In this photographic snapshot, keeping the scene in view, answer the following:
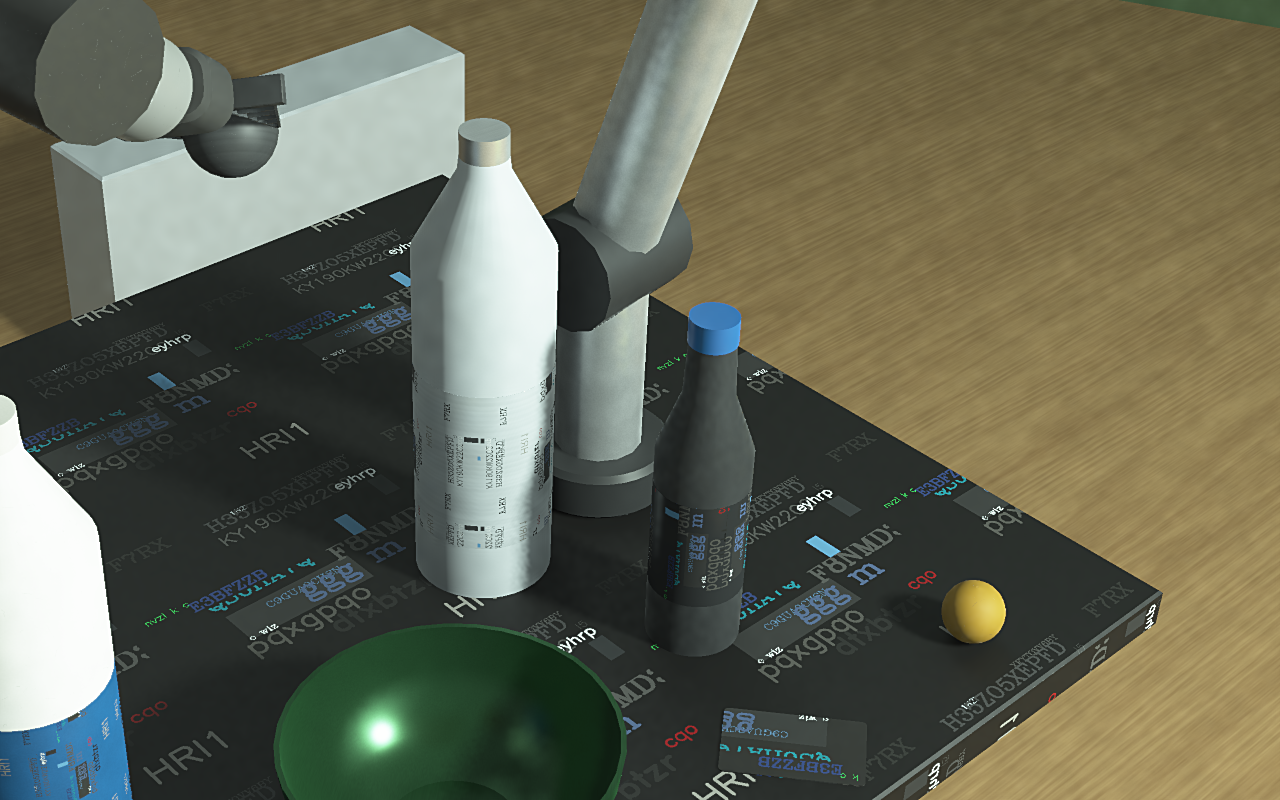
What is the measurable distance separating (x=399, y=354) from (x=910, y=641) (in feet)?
1.529

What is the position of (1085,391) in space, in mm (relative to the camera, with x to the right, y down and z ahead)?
(630, -12, 2992)

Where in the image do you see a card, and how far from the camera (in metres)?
(793, 747), 1.250 metres

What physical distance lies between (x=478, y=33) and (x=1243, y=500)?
5.713 feet

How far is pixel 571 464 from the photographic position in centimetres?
141.5

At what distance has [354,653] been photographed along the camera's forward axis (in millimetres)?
1196

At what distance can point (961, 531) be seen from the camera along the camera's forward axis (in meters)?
1.431

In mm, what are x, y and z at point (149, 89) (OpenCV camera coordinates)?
(-235, -149, 1014)

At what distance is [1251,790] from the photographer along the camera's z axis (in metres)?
2.346

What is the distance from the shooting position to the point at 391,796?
119.6 centimetres

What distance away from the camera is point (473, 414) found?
50.02 inches

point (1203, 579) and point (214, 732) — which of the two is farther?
point (1203, 579)

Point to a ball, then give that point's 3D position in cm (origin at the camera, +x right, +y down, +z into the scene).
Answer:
(973, 611), at (20.7, 13.1, 131.1)

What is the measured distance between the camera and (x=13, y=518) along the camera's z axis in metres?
0.969

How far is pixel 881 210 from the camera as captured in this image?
11.153ft

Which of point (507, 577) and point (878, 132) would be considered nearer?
point (507, 577)

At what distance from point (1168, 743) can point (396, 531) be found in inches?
50.87

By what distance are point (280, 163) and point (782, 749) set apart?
176.4cm

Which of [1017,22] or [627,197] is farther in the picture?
[1017,22]
